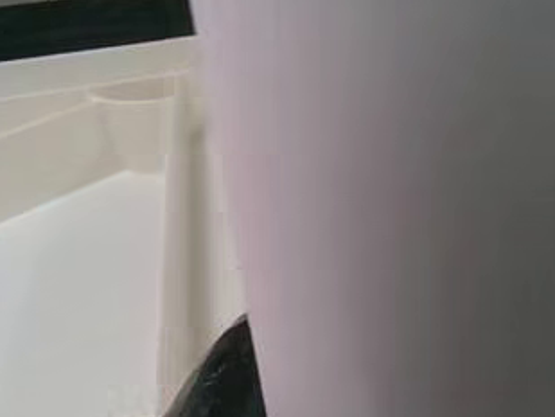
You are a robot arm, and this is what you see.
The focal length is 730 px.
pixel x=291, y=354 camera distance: 54 mm
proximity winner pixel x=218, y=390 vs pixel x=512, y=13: pixel x=512, y=13
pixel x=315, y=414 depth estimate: 55 mm
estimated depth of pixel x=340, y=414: 53 mm
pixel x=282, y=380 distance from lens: 56 mm
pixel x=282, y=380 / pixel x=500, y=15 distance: 31 mm
